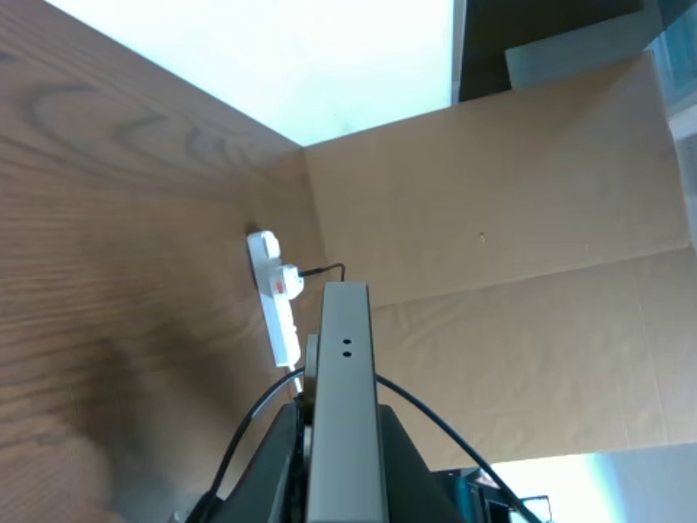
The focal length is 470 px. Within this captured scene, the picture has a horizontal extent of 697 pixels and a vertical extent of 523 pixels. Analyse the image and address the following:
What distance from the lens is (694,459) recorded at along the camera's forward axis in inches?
126.93

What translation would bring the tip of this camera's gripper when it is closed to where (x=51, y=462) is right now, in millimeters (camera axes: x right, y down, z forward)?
(-201, 102, 222)

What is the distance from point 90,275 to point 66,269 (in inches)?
1.00

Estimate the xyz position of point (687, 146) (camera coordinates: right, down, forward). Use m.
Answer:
(2.378, -0.810, 3.257)

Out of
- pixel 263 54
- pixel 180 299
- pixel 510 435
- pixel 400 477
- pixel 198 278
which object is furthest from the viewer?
pixel 510 435

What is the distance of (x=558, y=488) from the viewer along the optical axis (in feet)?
10.895

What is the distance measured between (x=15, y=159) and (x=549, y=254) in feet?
3.145

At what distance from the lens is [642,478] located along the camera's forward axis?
3287mm

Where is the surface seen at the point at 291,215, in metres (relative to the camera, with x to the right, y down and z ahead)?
(-0.113, -0.091, 0.938)

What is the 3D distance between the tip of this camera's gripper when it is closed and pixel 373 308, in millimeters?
1014

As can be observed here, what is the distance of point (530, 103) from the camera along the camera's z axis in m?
1.011

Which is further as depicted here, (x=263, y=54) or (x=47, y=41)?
(x=263, y=54)

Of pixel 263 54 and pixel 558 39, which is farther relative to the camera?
pixel 558 39

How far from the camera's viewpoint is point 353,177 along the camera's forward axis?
3.620ft

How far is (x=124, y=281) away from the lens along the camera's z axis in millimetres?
427

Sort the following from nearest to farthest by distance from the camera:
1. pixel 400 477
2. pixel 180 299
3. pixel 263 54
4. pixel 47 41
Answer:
pixel 400 477 < pixel 47 41 < pixel 180 299 < pixel 263 54

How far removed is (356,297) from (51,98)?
38.8 centimetres

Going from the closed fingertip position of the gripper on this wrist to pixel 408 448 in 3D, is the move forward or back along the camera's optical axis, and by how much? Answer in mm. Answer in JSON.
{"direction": "back", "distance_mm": 23}

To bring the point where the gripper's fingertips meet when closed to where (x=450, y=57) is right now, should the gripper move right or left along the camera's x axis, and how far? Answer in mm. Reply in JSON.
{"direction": "right", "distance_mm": 159}

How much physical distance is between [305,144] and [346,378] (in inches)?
42.38

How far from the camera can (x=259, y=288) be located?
0.709 metres

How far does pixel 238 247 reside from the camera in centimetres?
67.6

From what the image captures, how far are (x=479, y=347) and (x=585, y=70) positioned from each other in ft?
2.103

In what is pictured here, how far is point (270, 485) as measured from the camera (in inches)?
2.51

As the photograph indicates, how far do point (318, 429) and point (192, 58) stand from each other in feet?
1.918

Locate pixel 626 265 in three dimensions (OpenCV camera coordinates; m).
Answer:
(0.584, 0.008, 0.981)

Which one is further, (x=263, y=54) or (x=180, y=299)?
(x=263, y=54)
